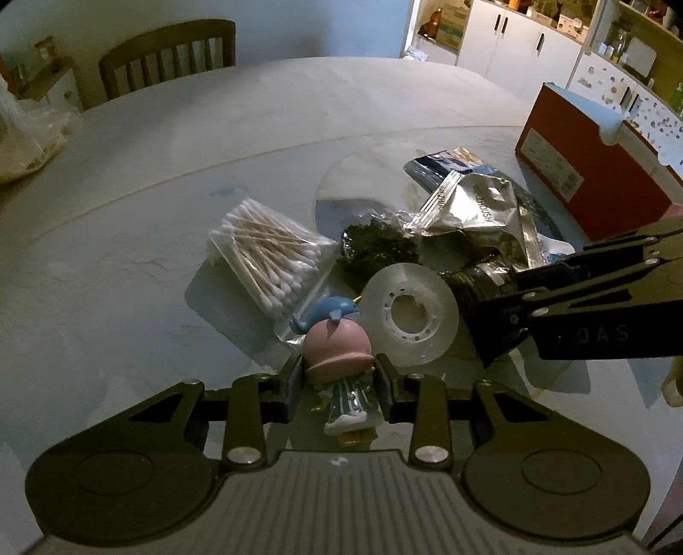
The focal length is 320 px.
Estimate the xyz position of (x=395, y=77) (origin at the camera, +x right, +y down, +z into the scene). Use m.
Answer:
(0.098, -0.352, 0.454)

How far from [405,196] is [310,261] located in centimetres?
12.2

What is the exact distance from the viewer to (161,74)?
29.95 inches

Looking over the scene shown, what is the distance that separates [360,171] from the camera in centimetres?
28.0

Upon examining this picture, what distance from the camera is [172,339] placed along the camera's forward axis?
0.571 feet

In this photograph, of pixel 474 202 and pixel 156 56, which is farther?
pixel 156 56

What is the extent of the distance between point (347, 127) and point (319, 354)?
27.5 centimetres

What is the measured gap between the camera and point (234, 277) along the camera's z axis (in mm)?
203

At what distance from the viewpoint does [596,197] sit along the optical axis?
0.254 metres

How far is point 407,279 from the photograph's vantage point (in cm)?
18.0

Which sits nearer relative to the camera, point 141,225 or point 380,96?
point 141,225

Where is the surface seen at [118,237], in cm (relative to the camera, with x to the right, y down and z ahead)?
(-17.8, -3.9, 21.2)

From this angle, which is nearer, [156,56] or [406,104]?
[406,104]

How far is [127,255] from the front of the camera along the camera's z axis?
0.669 feet

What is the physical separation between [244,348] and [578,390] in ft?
0.766

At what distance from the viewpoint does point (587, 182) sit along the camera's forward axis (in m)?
0.261

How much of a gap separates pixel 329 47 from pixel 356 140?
3.419ft

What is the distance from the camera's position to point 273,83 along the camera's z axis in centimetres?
39.0

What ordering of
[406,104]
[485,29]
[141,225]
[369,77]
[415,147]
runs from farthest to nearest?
1. [485,29]
2. [369,77]
3. [406,104]
4. [415,147]
5. [141,225]

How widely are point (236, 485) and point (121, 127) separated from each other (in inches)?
17.39

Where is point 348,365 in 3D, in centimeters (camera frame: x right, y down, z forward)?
(0.5, 3.6, 13.9)

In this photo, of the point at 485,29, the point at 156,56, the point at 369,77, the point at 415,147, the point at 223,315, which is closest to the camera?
the point at 223,315

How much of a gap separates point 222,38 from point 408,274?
1059 millimetres
